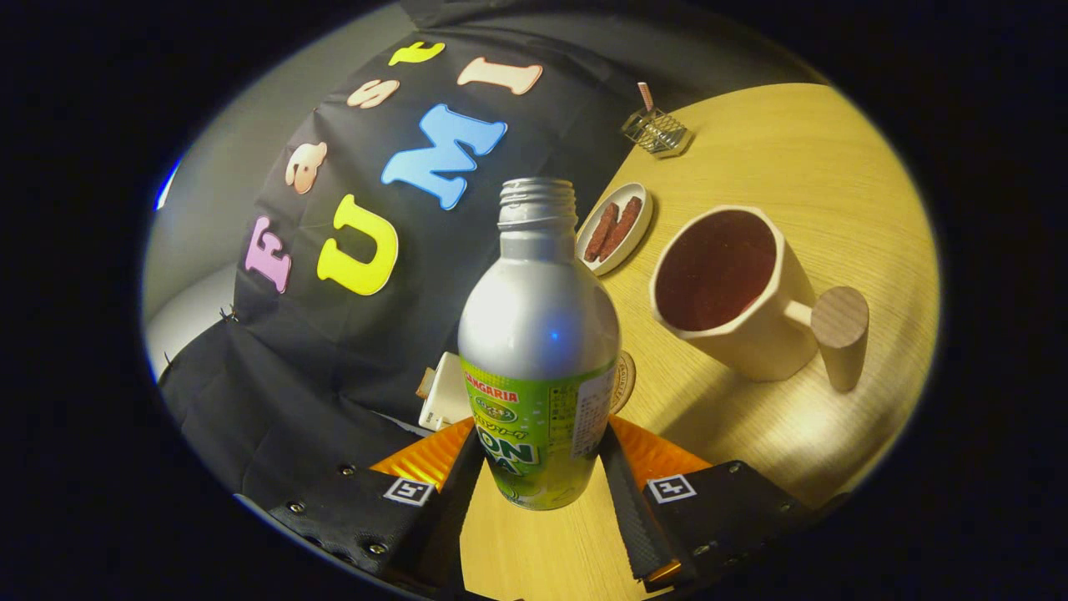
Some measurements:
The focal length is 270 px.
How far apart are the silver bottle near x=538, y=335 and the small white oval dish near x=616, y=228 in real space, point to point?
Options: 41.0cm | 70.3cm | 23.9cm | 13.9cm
41.0cm
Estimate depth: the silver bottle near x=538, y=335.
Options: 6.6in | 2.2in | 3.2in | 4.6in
3.2in
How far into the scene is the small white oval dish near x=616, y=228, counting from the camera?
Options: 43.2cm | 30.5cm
43.2cm
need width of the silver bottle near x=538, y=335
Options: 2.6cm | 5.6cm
5.6cm
